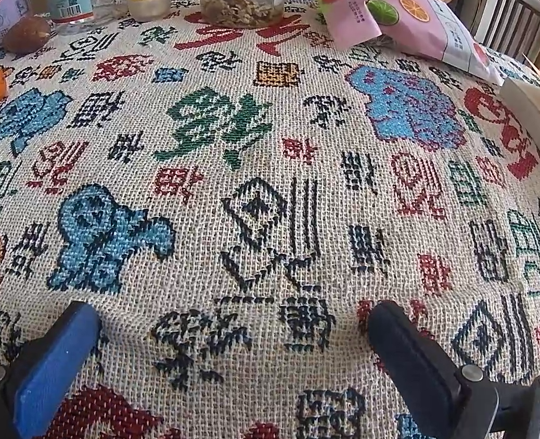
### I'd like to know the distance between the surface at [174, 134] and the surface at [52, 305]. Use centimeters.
10.5 centimeters.

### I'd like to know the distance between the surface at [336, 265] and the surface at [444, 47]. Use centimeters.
23.9 centimeters.

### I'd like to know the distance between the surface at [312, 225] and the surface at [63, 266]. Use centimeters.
10.7 centimeters.

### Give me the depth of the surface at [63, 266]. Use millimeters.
111 millimeters.

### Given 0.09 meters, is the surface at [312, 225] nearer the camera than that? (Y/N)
N.

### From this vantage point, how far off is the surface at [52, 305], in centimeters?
10.1 centimeters.

